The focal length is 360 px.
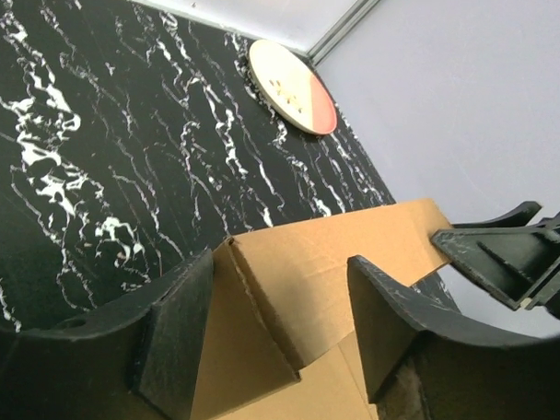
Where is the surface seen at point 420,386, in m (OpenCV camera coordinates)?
(0.031, 0.038, 0.077)

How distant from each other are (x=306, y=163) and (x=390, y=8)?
431 millimetres

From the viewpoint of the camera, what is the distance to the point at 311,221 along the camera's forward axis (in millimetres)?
192

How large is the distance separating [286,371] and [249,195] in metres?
0.33

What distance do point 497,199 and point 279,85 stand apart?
468 millimetres

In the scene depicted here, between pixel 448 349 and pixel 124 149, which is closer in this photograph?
pixel 448 349

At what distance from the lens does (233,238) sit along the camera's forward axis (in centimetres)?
14.6

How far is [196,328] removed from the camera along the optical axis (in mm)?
121

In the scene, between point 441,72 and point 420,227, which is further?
point 441,72

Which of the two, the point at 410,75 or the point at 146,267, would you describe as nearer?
the point at 146,267

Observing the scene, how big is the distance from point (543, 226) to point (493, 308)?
1.701ft

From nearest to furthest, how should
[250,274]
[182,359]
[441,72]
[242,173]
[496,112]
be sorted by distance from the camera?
[182,359] < [250,274] < [242,173] < [496,112] < [441,72]

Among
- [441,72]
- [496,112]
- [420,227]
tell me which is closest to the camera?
[420,227]

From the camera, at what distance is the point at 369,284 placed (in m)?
0.11

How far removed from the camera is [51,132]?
0.32 metres

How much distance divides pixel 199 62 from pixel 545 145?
60.3cm

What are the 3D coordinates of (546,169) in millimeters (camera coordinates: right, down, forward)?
(475, -73, 626)

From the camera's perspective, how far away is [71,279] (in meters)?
0.27

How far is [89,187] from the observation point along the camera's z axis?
315mm

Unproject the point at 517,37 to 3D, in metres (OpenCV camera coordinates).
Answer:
(0.418, -0.304, 0.624)

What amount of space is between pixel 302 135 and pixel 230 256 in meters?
0.50

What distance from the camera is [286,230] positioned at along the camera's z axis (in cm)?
17.2

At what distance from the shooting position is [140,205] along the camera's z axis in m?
0.34
